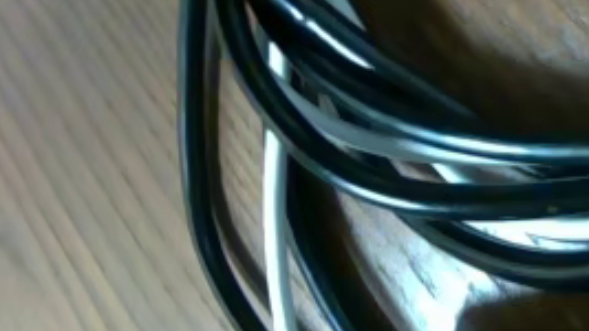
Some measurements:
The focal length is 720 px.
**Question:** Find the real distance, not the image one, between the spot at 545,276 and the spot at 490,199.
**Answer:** 1.1 centimetres

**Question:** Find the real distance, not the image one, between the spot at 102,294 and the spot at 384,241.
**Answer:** 7.5 centimetres

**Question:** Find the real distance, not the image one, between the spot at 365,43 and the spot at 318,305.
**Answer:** 4.3 centimetres

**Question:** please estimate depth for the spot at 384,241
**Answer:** 10.3 centimetres

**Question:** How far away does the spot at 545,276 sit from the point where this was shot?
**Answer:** 8.1 centimetres

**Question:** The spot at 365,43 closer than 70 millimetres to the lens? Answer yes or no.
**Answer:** no

